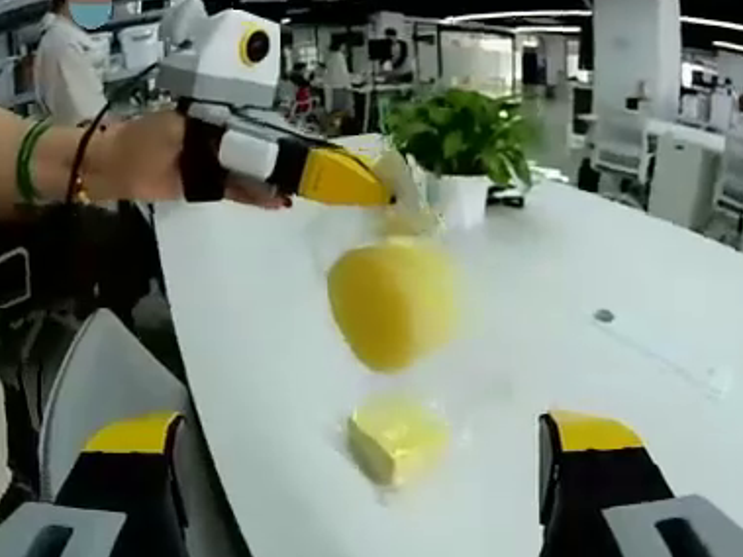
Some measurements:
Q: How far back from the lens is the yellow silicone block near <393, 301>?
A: 21.5 cm.
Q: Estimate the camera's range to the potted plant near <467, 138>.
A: 83.7 cm.
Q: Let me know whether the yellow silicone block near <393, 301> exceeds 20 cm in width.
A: No.
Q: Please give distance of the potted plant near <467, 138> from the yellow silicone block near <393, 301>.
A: 70.0 cm.
